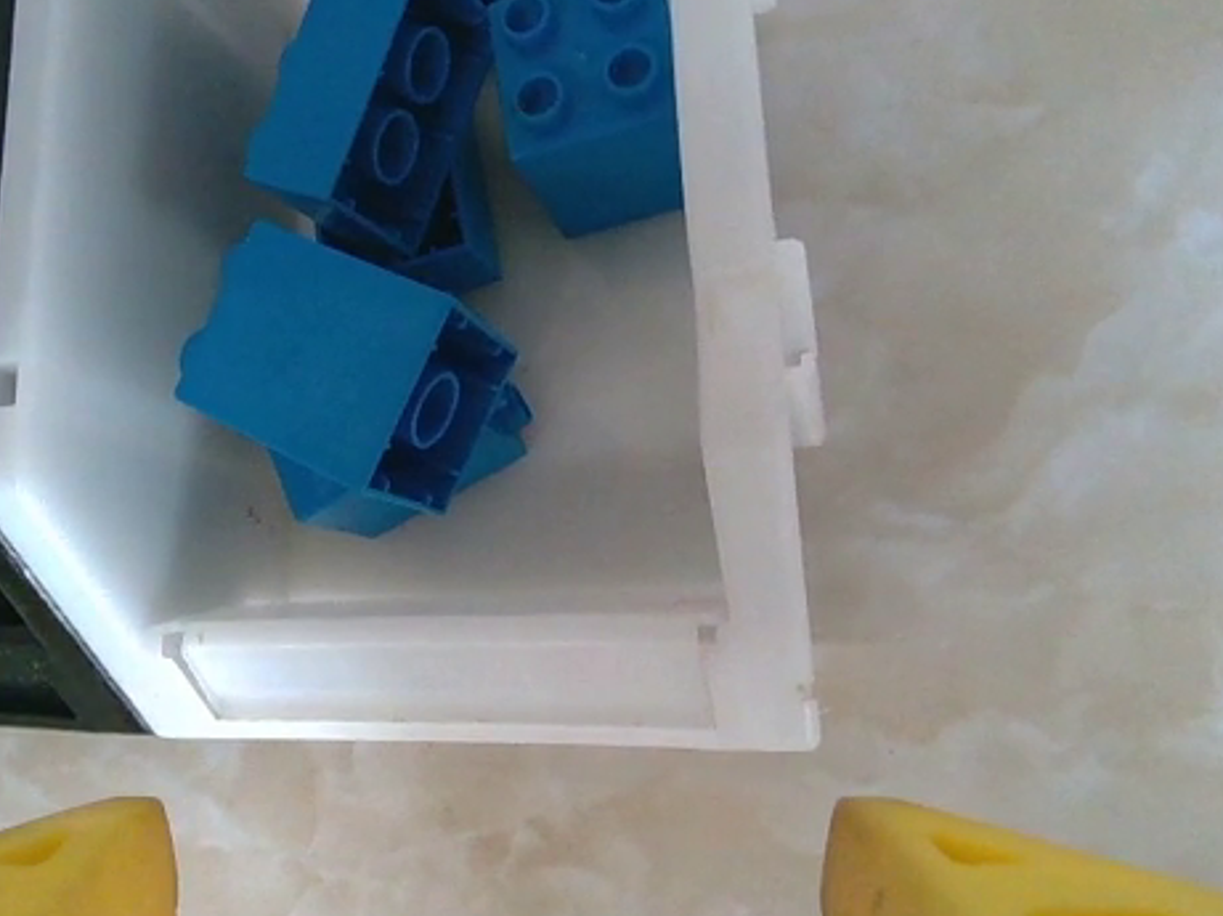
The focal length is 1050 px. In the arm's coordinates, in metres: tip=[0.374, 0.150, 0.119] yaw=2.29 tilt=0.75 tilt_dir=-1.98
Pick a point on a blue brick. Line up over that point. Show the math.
Blue brick: at (584, 59)
Spot straight below the gripper: (712, 764)
Offset right in the picture ≈ -0.008 m
Offset up in the picture ≈ 0.119 m
Picture right, in the arm's axes = (cos(yaw), sin(yaw)) = (cos(2.29), sin(2.29)) = (-0.659, 0.752)
Picture up, in the arm's axes = (-sin(yaw), cos(yaw)) = (-0.752, -0.659)
Move = offset right × picture right + offset up × picture up = -0.008 × (-0.659, 0.752) + 0.119 × (-0.752, -0.659) = (-0.084, -0.084) m
Target = tip + move = (0.374, 0.150) + (-0.084, -0.084) = (0.290, 0.066) m
Distance to move = √((-0.084)² + (-0.084)²) = 0.119 m
Lined up to begin with (within 0.02 m)? 0.119 ≥ 0.02, so no
